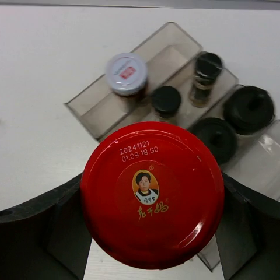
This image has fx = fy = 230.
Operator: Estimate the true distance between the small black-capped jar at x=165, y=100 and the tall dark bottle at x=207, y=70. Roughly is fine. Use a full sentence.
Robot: The small black-capped jar at x=165, y=100 and the tall dark bottle at x=207, y=70 sit about 7 cm from each other.
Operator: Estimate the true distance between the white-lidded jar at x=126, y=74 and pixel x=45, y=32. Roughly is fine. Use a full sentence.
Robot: The white-lidded jar at x=126, y=74 and pixel x=45, y=32 sit about 26 cm from each other.
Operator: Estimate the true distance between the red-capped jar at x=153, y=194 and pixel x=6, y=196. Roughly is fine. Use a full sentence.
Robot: The red-capped jar at x=153, y=194 and pixel x=6, y=196 sit about 39 cm from each other.
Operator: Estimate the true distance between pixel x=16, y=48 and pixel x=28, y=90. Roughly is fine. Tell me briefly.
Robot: Pixel x=16, y=48 and pixel x=28, y=90 sit about 10 cm from each other.
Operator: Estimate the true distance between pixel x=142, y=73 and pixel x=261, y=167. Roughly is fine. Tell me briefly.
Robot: Pixel x=142, y=73 and pixel x=261, y=167 sit about 24 cm from each other.
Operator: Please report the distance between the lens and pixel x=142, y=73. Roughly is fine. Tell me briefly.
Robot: Pixel x=142, y=73 sits 32 cm from the camera.
